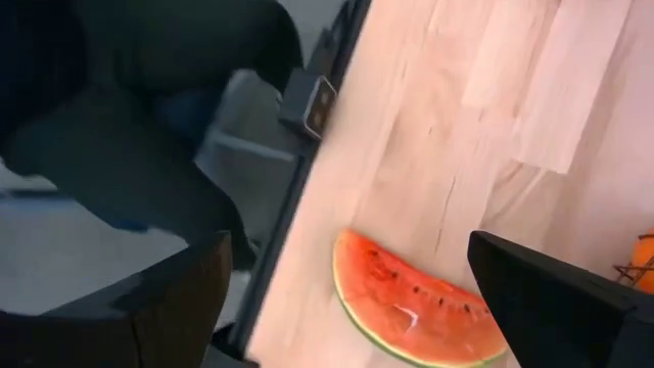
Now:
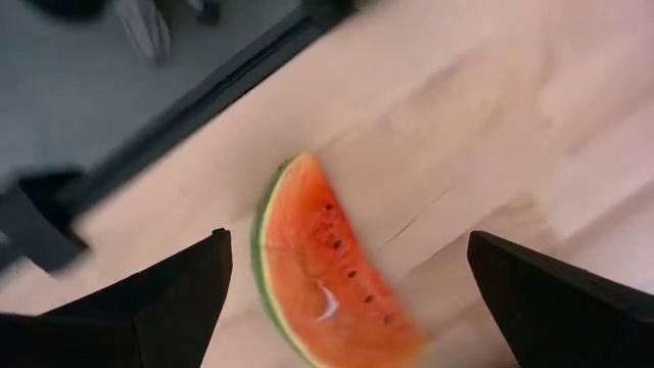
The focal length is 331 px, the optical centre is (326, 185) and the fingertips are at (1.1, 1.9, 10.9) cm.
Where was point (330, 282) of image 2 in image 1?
[402, 302]
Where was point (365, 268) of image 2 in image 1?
[426, 280]
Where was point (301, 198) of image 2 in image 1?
[352, 258]
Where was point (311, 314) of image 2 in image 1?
[400, 329]
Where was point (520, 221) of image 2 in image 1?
[521, 179]
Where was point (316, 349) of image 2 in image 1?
[417, 351]
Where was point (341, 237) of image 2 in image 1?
[394, 268]
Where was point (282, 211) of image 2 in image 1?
[344, 272]
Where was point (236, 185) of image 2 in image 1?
[316, 275]
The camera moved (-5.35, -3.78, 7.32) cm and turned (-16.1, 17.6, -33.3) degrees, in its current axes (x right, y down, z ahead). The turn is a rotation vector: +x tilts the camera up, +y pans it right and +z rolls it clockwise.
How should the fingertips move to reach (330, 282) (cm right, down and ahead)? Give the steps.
Same point in image 1: (402, 302)
Lens distortion: small
With the camera's turn undone = (402, 302) rotated by (16.1, -17.6, 33.3) degrees = (256, 201)
Shift in y = 201 - 282 = -81 px
Pixels from centre = 201 - 185 = 16 px
Depth = (focal length · move down - pixels from centre · move ahead) / shift = (331 · (-3.78) - 16 · 7.32) / (-81) = (-1251.18 - 117.12) / (-81) = -1368.3 / (-81) = 16.9 cm
Right of the camera = (x - centre x) · depth / focal length = (330 - 326) · 16.9 / 331 = 0.2 cm
Down from the camera = (y - centre y) · depth / focal length = (282 - 185) · 16.9 / 331 = 5.0 cm
From the fingertips = (right, down, depth) - fingertips = (0.2, 5.0, 16.9) - (1.1, 1.9, 10.9) = (-0.9, 3.1, 6.0) cm
Is that point where the fingertips would close? no
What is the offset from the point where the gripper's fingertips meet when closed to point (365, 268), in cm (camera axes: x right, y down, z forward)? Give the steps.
Same point in image 1: (426, 280)
Lens distortion: small
With the camera's turn undone = (426, 280) rotated by (16.1, -17.6, 33.3) degrees = (286, 196)
Shift in x = 286 - 365 = -79 px
Pixels from centre = 286 - 326 = -40 px
Depth = (focal length · move right - pixels from centre · move ahead) / shift = (331 · (-5.35) - (-40) · 7.32) / (-79) = (-1770.85 - (-292.8)) / (-79) = -1478.05 / (-79) = 18.7 cm
Right of the camera = (x - centre x) · depth / focal length = (365 - 326) · 18.7 / 331 = 2.2 cm
Down from the camera = (y - centre y) · depth / focal length = (268 - 185) · 18.7 / 331 = 4.7 cm
From the fingertips = (right, down, depth) - fingertips = (2.2, 4.7, 18.7) - (1.1, 1.9, 10.9) = (1.1, 2.8, 7.8) cm
Is that point where the fingertips would close? no
